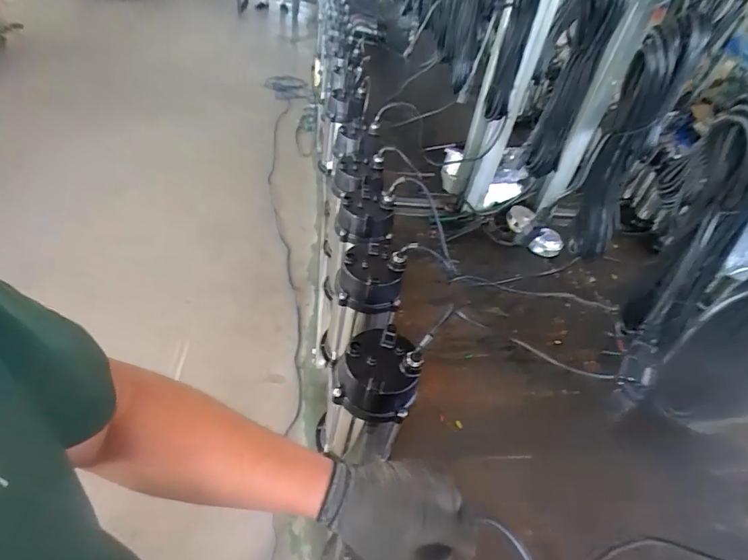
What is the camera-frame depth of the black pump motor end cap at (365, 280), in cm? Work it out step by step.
Edge pixels: (366, 245), (354, 310)
Physical size across the view: about 11.5 cm
Size in pixels = sqrt((366 - 354)^2 + (310 - 245)^2) = 66 px
Focal length: about 440 px
Depth = focal length * physical size / size in pixels = 440 * 11.5 / 66 = 76.7 cm
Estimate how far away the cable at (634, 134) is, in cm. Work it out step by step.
Edge pixels: (696, 10), (575, 252)
Physical size across the view: about 38.6 cm
Size in pixels = sqrt((696 - 575)^2 + (252 - 10)^2) = 271 px
Depth = focal length * physical size / size in pixels = 440 * 38.6 / 271 = 62.7 cm
